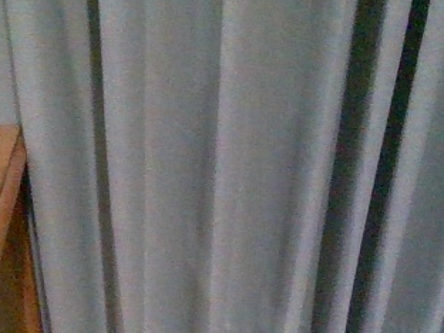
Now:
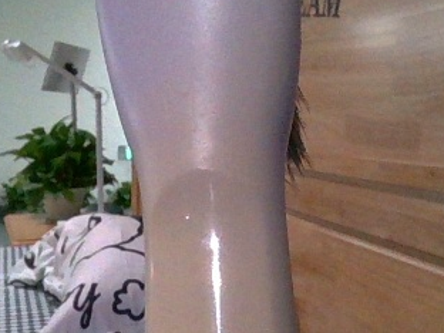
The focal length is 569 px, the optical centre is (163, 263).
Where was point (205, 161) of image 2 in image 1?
moved
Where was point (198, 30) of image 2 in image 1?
moved
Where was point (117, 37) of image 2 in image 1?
moved
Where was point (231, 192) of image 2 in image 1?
moved
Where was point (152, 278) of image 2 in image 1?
moved
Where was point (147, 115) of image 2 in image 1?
moved
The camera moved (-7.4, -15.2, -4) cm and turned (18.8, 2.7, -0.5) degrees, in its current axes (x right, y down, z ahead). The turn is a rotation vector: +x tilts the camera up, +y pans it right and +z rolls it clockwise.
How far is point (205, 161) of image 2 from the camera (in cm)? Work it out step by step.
In image 1: it moved, so can't triangulate
Depth ≈ 9.0 cm
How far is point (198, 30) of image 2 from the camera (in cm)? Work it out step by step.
In image 1: it moved, so can't triangulate
Depth ≈ 9.5 cm
